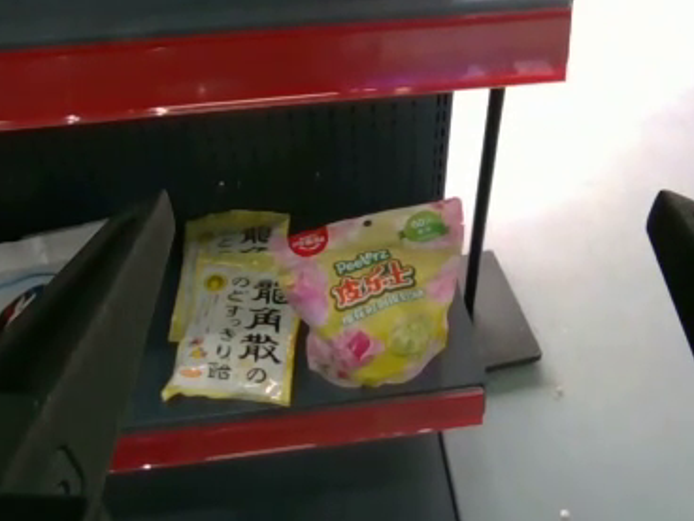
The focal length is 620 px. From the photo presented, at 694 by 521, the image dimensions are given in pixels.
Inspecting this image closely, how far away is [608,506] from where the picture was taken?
104.8cm

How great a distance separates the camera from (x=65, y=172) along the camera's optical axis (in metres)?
0.763

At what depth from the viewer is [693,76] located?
70.73 inches

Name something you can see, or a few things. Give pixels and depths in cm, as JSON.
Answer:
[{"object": "snack bags", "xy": [353, 299], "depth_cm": 58.7}]

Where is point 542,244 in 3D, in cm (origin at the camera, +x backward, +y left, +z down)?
(-142.4, -45.5, -3.7)

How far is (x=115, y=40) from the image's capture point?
323mm

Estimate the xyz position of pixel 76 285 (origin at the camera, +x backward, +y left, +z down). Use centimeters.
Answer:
(-9.8, 4.2, 0.4)

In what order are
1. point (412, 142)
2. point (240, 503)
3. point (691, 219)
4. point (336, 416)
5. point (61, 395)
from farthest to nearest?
point (240, 503) → point (412, 142) → point (336, 416) → point (691, 219) → point (61, 395)

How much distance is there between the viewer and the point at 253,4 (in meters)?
0.338

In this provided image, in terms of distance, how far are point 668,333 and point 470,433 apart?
47.7cm

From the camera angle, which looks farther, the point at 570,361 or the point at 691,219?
the point at 570,361

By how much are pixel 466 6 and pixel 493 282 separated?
41.87 inches

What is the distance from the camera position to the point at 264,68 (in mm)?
333

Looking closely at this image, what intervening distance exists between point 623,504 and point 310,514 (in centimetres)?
52.7

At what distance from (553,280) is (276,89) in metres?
1.143

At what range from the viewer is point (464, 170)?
161.7 centimetres

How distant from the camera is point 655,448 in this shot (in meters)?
1.105

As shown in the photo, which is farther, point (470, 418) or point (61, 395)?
point (470, 418)
